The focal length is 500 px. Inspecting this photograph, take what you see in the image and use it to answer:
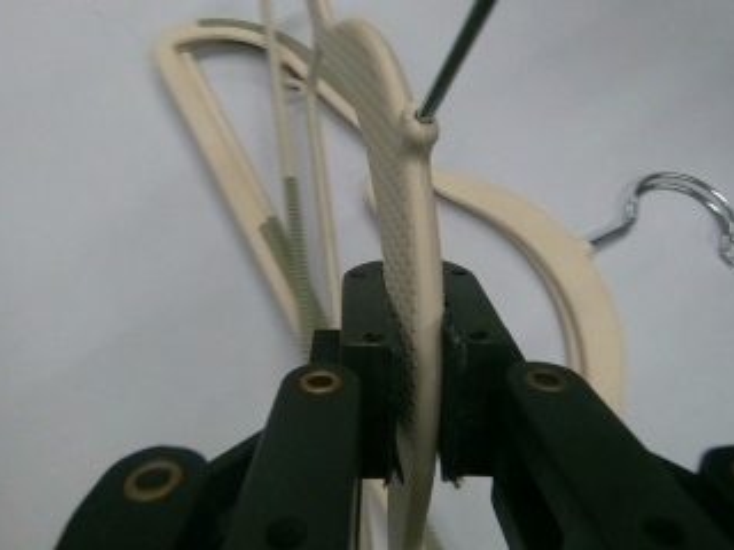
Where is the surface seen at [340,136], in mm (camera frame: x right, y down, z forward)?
(-14, -71, 255)

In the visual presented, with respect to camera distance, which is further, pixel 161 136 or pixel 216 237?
pixel 161 136

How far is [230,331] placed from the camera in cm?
20.7

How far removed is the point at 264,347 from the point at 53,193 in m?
0.130

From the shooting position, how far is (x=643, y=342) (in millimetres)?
214

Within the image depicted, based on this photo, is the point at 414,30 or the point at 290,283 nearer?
the point at 290,283

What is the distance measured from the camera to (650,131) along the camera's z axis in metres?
0.266

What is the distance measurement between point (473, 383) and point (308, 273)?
15.7cm

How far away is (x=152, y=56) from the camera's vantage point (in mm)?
274

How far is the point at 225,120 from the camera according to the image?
10.08 inches

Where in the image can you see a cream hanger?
(407, 264)

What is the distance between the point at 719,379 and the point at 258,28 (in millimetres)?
286

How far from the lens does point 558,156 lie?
0.839ft

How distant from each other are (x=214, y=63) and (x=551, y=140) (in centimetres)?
18.7

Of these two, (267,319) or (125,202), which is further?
(125,202)

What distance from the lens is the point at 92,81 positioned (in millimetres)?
264

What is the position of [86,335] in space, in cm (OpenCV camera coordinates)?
(-11.7, 2.5, 20.3)

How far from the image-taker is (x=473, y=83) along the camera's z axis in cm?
27.5
